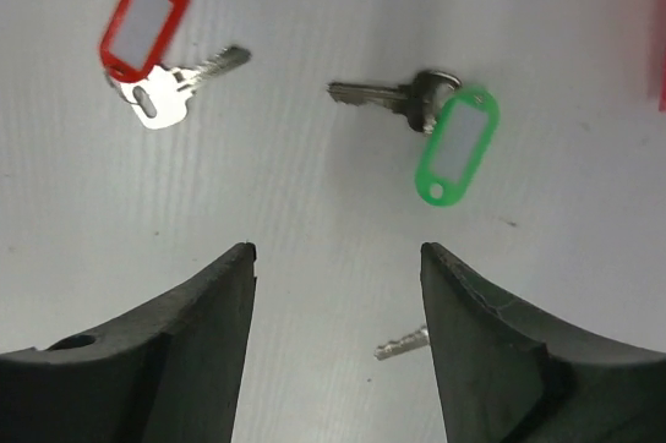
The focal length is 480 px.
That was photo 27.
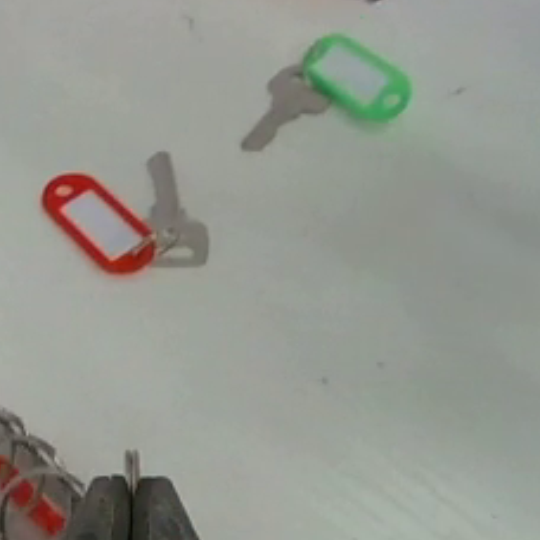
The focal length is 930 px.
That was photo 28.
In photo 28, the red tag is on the left.
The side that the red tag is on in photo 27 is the left.
